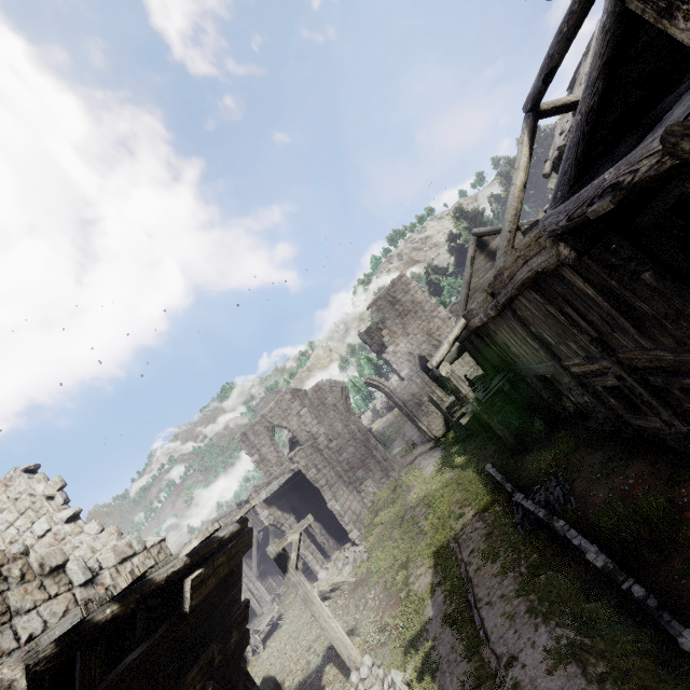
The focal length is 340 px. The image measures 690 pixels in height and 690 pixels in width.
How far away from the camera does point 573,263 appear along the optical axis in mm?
5781

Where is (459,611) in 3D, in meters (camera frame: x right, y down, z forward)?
(3.04, 7.08, 9.15)

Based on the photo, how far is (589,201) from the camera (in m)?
4.65

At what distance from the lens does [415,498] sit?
18.5 metres

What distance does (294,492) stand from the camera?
25.2 m

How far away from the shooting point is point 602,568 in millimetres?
6121

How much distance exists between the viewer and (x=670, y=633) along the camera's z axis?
534cm

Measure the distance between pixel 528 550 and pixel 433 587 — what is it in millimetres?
3578

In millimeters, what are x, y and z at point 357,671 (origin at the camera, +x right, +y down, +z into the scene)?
(305, 8013, 8477)

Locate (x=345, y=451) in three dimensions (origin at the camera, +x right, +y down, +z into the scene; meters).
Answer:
(0.04, 8.02, 26.06)

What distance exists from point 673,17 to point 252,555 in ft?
111

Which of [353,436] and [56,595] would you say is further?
[353,436]

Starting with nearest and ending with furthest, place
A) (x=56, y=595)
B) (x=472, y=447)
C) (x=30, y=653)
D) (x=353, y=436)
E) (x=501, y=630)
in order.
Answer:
(x=30, y=653), (x=56, y=595), (x=501, y=630), (x=472, y=447), (x=353, y=436)

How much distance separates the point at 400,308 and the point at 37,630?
988 inches

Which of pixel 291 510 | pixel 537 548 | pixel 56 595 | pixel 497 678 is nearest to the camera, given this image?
pixel 56 595

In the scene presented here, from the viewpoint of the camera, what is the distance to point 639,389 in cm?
711

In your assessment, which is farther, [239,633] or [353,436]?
[353,436]

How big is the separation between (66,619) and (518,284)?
9.38m

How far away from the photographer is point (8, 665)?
3.21 m

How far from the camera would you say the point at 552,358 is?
965 cm

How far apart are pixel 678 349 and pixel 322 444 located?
23.1 m

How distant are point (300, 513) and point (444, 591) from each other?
1518cm

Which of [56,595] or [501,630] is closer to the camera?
[56,595]
